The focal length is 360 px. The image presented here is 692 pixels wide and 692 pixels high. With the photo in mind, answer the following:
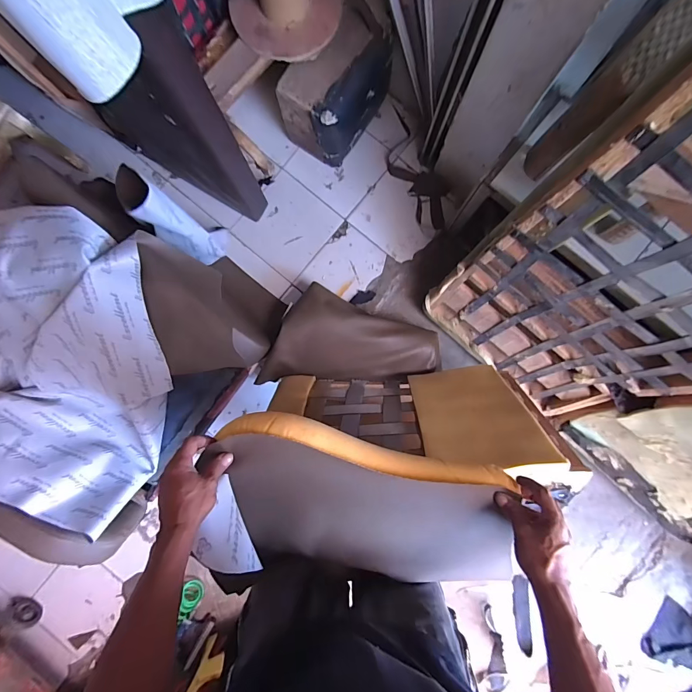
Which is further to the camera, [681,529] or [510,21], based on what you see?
[681,529]

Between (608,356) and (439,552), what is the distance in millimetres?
674

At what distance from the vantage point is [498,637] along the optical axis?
1.173 m

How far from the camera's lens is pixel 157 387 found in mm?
931

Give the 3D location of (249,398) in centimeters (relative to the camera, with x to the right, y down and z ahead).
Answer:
(-33.6, 18.3, 125.0)

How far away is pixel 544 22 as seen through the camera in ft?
2.118

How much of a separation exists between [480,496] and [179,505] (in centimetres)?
42.6

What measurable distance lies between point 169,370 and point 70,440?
14.23 inches

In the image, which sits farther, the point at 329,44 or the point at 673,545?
the point at 673,545

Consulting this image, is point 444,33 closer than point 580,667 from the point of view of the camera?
No

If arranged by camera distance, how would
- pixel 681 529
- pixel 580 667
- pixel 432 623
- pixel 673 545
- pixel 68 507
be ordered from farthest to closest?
pixel 673 545
pixel 681 529
pixel 68 507
pixel 432 623
pixel 580 667

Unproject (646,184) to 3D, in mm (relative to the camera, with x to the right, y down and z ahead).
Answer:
(500, -269, 595)

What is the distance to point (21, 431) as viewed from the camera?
909 millimetres

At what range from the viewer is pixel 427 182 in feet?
4.114

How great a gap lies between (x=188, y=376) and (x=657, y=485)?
146.1cm

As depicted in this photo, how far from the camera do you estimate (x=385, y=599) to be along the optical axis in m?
0.559

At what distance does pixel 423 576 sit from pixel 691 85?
77.4 cm

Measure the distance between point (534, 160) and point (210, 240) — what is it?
35.20 inches

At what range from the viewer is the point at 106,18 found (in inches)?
14.10

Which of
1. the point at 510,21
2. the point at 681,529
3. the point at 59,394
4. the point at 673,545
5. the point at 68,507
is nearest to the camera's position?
the point at 510,21

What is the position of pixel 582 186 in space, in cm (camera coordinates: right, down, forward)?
(41.0, -27.5, 61.8)

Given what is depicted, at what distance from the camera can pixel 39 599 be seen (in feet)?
3.922

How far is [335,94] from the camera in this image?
101.6 cm
